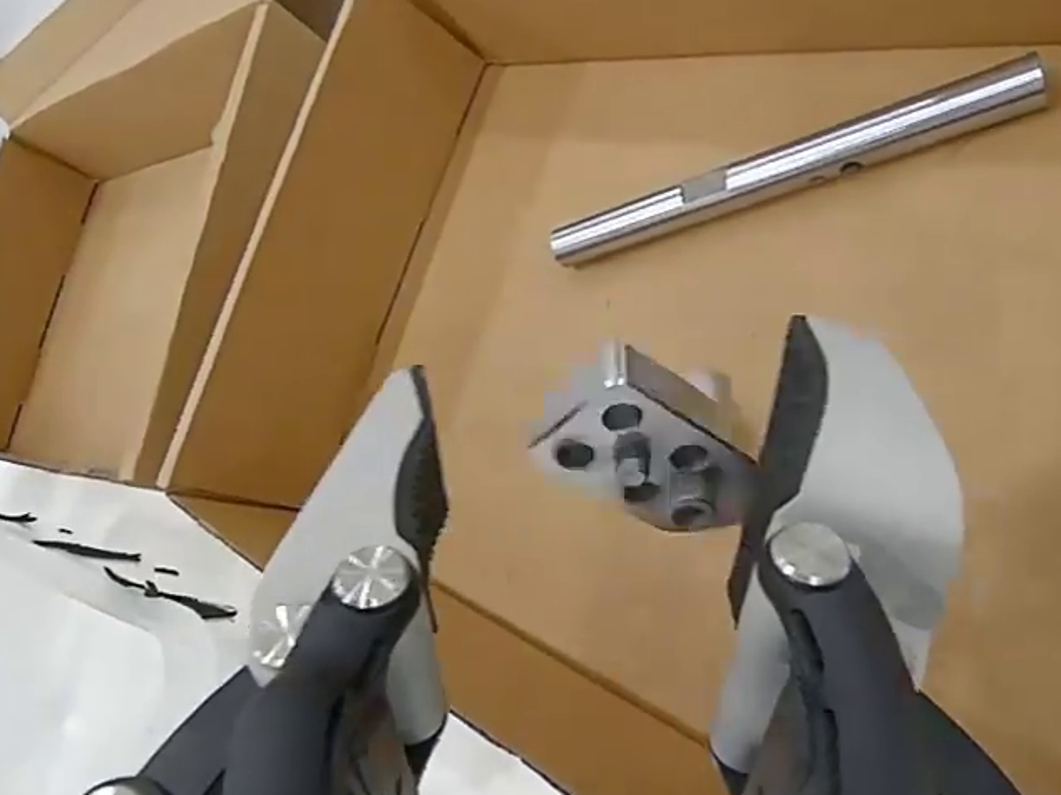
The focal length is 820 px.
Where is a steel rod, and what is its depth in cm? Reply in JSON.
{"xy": [802, 161], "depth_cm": 23.5}
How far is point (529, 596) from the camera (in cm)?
25.8
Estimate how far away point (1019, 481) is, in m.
0.188
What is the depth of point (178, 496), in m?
0.284
